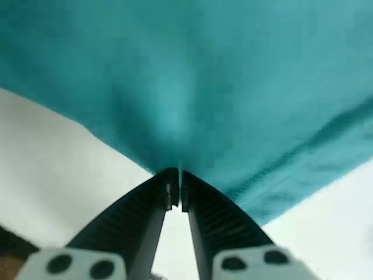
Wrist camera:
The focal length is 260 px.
**How far does point (x=272, y=50) lie from the point of view of this shot?
[A] 196 mm
[B] 123 mm**
[B]

**Please report the distance between the lens and the teal shirt at (x=192, y=70).
[A] 129 mm
[B] 215 mm**
[A]

**I need to know: is point (x=34, y=102) nearer the camera than point (x=237, y=236) is?
[A] No
[B] Yes**
[A]

**Is point (x=229, y=173) more in the foreground than point (x=347, y=127)?
[A] Yes
[B] No**
[B]

